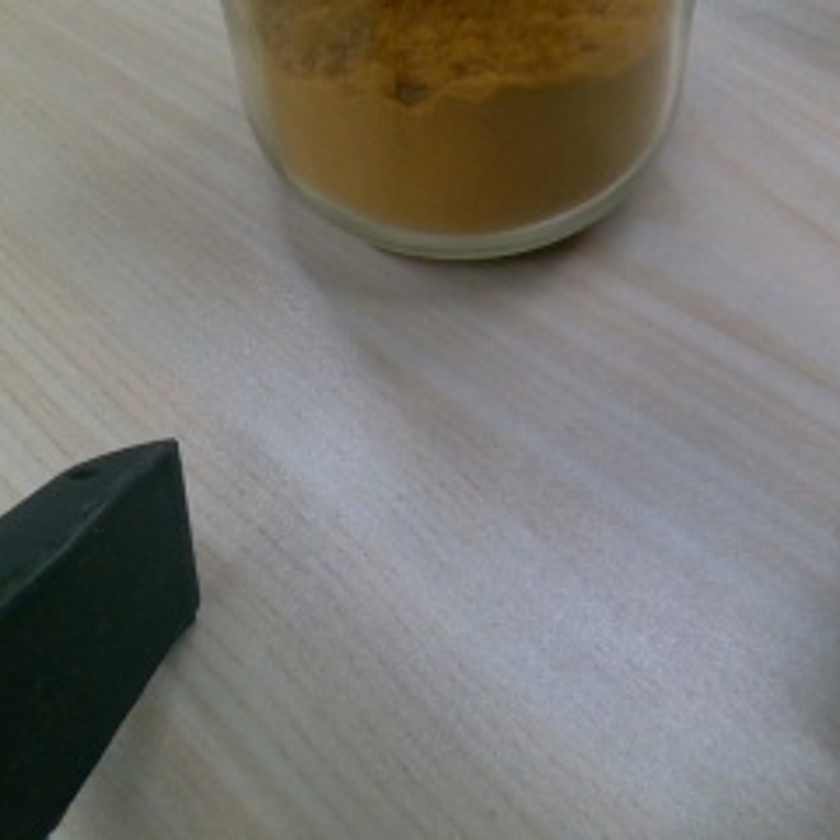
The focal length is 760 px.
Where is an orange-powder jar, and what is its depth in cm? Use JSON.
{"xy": [460, 106], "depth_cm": 12.7}
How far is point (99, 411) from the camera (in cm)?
14.1
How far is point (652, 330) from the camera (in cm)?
14.7
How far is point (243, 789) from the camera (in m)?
0.110
